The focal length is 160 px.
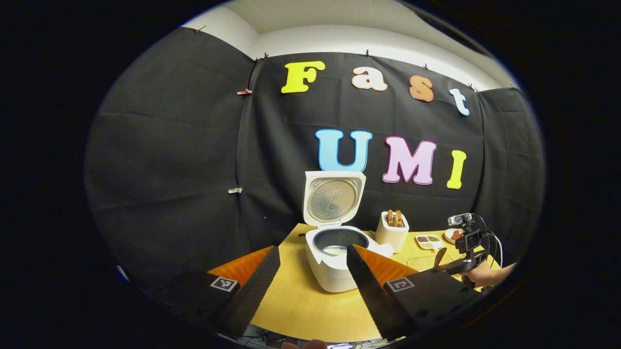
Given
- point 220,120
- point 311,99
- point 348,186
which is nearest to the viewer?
point 348,186

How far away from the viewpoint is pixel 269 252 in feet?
0.415

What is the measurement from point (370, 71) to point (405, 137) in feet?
1.808

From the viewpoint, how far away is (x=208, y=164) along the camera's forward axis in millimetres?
699

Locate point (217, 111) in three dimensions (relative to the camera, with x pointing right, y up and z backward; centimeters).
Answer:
(-53.4, 43.4, -68.5)

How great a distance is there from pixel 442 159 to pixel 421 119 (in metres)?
0.304

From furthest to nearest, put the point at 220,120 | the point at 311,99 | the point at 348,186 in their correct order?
1. the point at 311,99
2. the point at 220,120
3. the point at 348,186

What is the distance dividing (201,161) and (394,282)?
0.869m

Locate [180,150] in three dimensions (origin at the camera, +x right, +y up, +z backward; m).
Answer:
(-0.603, 0.150, -0.518)

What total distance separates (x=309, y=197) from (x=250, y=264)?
450mm

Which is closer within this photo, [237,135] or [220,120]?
[220,120]

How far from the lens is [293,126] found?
0.880m

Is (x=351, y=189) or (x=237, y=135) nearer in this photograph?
(x=351, y=189)

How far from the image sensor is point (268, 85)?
0.861 meters

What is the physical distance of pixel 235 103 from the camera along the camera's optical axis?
0.808 meters

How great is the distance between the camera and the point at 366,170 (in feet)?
2.796

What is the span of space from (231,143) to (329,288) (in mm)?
964

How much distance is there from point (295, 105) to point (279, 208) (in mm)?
742

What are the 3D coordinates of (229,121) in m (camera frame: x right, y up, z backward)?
(-0.502, 0.397, -0.796)

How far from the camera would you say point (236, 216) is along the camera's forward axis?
3.054 feet

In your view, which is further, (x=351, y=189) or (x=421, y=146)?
(x=421, y=146)

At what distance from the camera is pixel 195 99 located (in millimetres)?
521

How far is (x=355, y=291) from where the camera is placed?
0.367 meters
